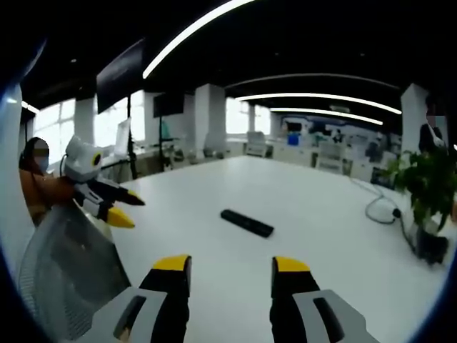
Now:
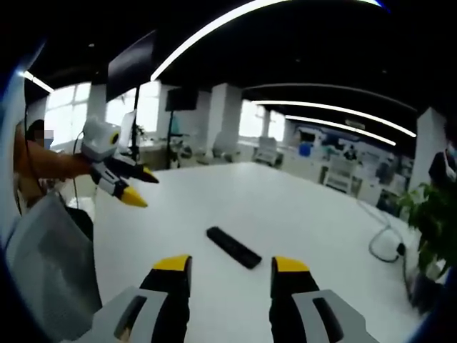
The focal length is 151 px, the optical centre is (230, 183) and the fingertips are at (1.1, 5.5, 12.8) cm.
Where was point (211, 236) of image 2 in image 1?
[225, 217]
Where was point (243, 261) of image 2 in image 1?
[257, 231]
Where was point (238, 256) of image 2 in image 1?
[251, 228]
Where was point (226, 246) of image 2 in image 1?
[239, 223]
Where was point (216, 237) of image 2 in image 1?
[230, 217]
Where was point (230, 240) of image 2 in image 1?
[243, 218]
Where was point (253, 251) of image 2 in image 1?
[265, 224]
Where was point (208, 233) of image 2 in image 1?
[221, 215]
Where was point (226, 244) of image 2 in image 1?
[239, 221]
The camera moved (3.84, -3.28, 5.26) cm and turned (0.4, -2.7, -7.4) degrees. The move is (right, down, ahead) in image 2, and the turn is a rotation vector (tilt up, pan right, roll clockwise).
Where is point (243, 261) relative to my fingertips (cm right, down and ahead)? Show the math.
Match in image 1: (257, 231)
Lens distortion: too large to triangulate
Depth ≈ 27.6 cm
Right of the camera ≈ 2.8 cm
Down from the camera ≈ 15.7 cm
From the fingertips = (right, down, depth) - fingertips = (2.8, 15.7, 27.6) - (1.1, 5.5, 12.8) = (1.7, 10.2, 14.8) cm
Would the fingertips close on that exact spot? no
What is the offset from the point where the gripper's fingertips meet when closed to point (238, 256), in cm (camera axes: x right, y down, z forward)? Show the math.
Match in image 1: (251, 228)
Lens distortion: too large to triangulate
Depth ≈ 28.8 cm
Right of the camera ≈ 1.7 cm
Down from the camera ≈ 15.0 cm
From the fingertips = (right, down, depth) - fingertips = (1.7, 15.0, 28.8) - (1.1, 5.5, 12.8) = (0.6, 9.5, 16.0) cm
Would the fingertips close on that exact spot? no
